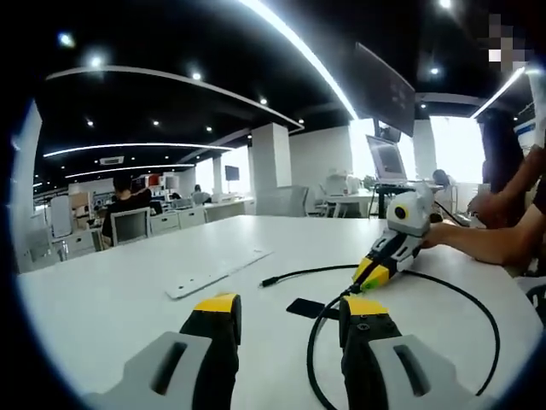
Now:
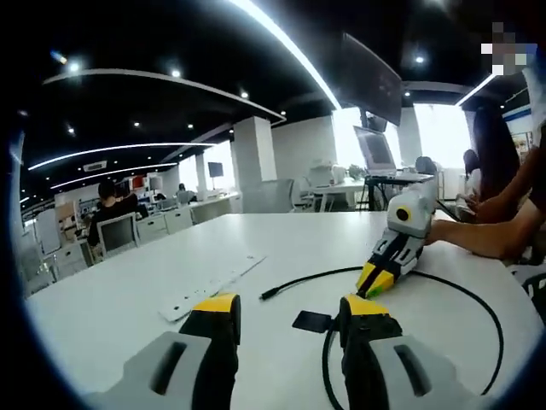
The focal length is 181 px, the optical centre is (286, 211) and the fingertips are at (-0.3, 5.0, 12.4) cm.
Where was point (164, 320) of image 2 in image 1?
[168, 298]
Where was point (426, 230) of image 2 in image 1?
[423, 229]
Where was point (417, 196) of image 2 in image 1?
[415, 196]
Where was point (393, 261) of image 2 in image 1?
[390, 257]
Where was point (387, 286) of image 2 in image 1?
[383, 281]
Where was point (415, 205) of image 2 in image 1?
[413, 204]
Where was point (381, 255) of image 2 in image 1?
[379, 252]
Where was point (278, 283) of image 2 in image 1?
[279, 274]
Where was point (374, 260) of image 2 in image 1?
[372, 256]
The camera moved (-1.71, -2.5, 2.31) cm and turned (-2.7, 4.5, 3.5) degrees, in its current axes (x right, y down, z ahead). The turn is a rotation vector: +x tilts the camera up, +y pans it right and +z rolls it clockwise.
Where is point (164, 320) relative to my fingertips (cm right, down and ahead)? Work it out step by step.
In image 1: (168, 298)
Lens distortion: too large to triangulate
Estimated depth ≈ 20.1 cm
Right of the camera ≈ -19.9 cm
Down from the camera ≈ 17.7 cm
Offset = (right, down, depth) - fingertips = (-19.9, 17.7, 20.1) - (-0.3, 5.0, 12.4) = (-19.6, 12.7, 7.7) cm
If I closed now, would that point be between the fingertips? no
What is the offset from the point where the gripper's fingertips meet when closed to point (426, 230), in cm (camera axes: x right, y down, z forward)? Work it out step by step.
In image 1: (423, 229)
Lens distortion: too large to triangulate
Estimated depth ≈ 21.9 cm
Right of the camera ≈ 21.8 cm
Down from the camera ≈ 3.0 cm
Offset = (right, down, depth) - fingertips = (21.8, 3.0, 21.9) - (-0.3, 5.0, 12.4) = (22.1, -2.0, 9.5) cm
If I closed now, would that point be between the fingertips? no
